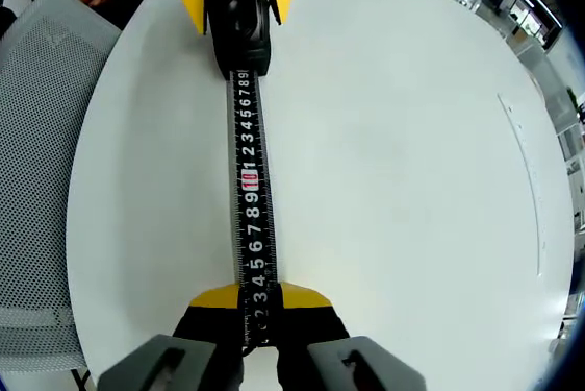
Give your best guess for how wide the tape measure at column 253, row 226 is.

0.9 in.

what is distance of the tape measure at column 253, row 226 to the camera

4.9 in.

